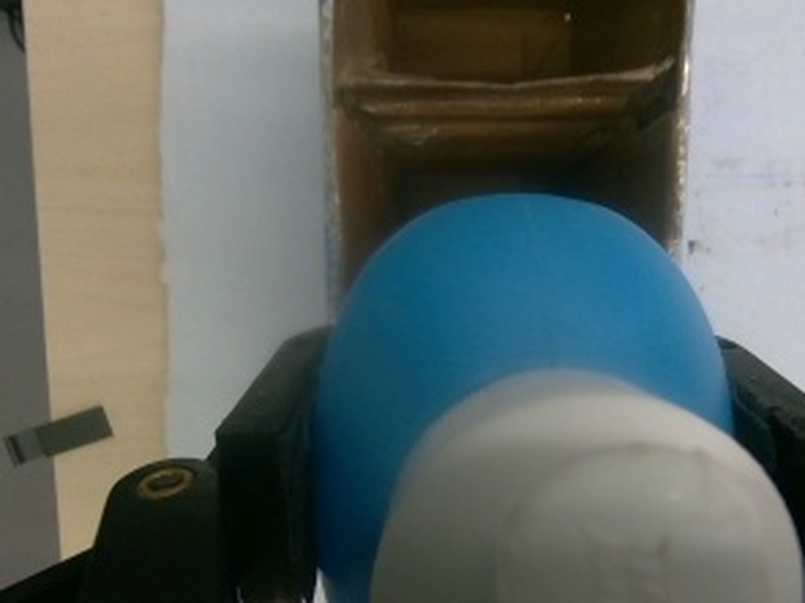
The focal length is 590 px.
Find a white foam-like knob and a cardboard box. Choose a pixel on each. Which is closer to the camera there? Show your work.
White foam-like knob: pixel (590, 538), depth ≈ 5.1 cm
Cardboard box: pixel (498, 94), depth ≈ 18.5 cm
Comparison: 5.1 < 18.5
Answer: white foam-like knob
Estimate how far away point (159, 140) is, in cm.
34.1
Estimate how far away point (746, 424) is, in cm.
8.5
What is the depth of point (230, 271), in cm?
34.5
